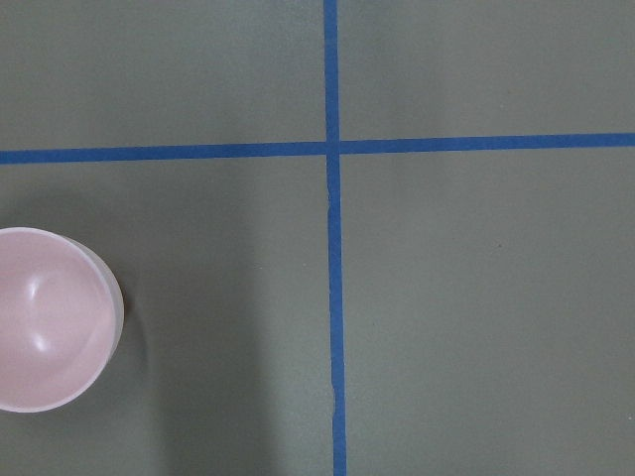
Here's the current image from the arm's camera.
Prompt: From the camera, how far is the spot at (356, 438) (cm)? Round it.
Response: 36 cm

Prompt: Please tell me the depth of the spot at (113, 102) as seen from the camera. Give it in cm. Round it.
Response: 35 cm

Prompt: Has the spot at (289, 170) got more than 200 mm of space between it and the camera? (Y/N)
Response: Y

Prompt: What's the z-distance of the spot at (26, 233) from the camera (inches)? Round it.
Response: 12 in

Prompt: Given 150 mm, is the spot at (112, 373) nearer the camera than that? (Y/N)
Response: N

